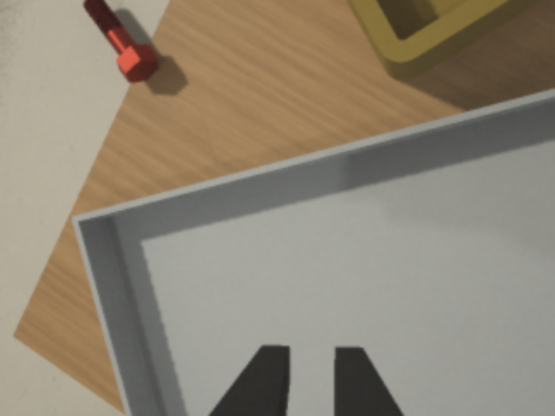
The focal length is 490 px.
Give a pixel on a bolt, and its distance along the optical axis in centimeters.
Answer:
(131, 53), 22.1 centimeters

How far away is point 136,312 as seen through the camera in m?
0.243

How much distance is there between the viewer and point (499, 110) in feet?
0.569

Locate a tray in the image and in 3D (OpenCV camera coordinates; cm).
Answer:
(447, 291), at (7.3, 3.6, 20.0)

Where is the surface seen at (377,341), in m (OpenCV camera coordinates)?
(0.045, 0.060, 0.210)

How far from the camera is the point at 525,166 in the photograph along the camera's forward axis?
7.46 inches

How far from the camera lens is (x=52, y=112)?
0.830 ft

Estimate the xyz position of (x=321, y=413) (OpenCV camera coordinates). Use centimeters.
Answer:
(2.1, 9.6, 21.9)

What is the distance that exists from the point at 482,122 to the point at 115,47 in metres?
0.162

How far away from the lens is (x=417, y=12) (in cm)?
19.8

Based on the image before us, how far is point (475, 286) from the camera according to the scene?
0.197 metres

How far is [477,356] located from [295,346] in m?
0.080

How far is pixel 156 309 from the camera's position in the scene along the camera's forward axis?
239mm

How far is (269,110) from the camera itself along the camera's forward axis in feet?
0.726
